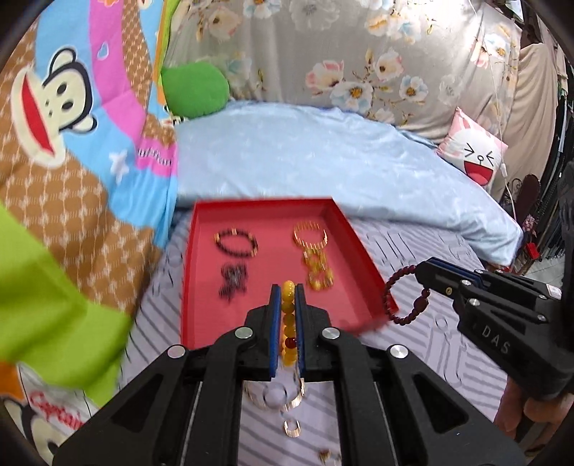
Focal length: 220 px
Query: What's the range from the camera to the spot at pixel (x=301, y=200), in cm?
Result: 38.2 centimetres
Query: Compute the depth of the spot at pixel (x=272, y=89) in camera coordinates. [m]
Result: 0.898 metres
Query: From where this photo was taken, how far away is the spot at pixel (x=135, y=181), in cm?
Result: 33.6 centimetres
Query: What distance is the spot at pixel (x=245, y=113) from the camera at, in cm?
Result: 82.7 centimetres
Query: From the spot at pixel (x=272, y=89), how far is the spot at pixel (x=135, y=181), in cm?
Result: 84.7 centimetres
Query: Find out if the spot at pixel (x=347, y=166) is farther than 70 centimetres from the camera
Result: No
